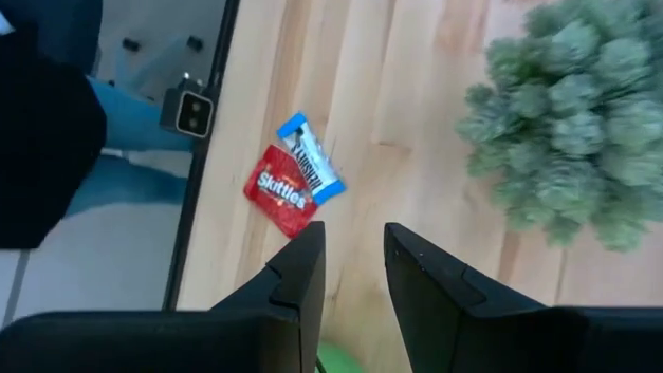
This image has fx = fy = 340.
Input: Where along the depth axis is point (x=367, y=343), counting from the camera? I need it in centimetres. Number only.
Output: 31.7
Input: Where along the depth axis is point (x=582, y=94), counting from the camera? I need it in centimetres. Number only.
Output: 15.8
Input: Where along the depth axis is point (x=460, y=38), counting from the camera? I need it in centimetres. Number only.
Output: 31.2
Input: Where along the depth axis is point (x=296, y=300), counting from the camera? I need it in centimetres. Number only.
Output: 6.1
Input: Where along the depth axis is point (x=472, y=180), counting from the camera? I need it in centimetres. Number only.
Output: 29.8
